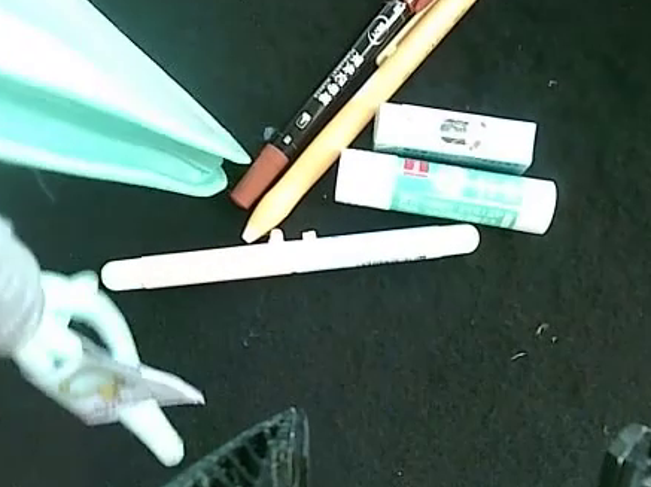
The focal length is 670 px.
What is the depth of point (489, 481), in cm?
27.0
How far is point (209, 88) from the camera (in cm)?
27.7
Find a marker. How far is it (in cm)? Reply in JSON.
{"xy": [332, 84], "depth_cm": 27.6}
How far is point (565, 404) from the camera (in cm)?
27.4
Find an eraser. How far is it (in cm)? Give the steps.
Position in the image: (455, 136)
Endpoints: (375, 124), (534, 149)
Apparent span = √((534 - 375)² + (149 - 124)²) = 161 px
Physical span ≈ 6.5 cm
Depth = focal length × physical span / apparent span = 670 × 6.5 / 161 = 27.0 cm
